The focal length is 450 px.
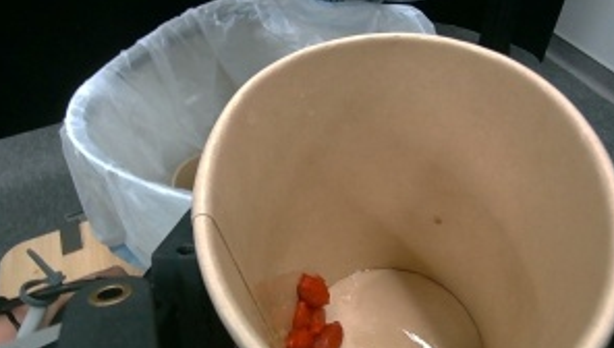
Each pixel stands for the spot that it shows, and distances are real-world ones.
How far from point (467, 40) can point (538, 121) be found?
1.804 m

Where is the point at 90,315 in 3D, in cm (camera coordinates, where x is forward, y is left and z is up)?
(6.4, 2.9, -2.0)

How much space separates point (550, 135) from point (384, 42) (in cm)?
3.8

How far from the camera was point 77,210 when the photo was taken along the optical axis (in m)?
1.429

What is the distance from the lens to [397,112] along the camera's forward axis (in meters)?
0.109

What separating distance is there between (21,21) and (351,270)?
1392mm

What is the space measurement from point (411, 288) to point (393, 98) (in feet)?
0.259

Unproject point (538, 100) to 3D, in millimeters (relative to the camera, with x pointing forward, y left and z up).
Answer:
(82, -44, 14)

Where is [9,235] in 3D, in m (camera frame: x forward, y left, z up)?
(1.385, 0.858, -0.178)

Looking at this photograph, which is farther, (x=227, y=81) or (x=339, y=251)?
(x=227, y=81)

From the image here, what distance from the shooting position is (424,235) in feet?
0.471

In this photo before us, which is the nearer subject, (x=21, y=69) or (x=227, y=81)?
(x=227, y=81)

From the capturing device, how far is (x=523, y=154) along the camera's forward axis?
8.9cm

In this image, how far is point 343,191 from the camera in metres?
0.130

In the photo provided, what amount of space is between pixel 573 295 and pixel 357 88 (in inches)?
2.37

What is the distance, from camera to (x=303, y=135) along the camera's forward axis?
0.103 m

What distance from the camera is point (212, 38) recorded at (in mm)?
353

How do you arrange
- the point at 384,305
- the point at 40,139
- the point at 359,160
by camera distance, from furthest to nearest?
1. the point at 40,139
2. the point at 384,305
3. the point at 359,160

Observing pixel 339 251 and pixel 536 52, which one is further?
pixel 536 52

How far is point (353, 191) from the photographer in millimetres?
131

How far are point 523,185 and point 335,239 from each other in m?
0.066

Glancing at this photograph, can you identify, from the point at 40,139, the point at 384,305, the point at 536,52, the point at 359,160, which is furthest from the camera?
the point at 40,139

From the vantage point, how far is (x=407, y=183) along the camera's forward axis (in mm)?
129
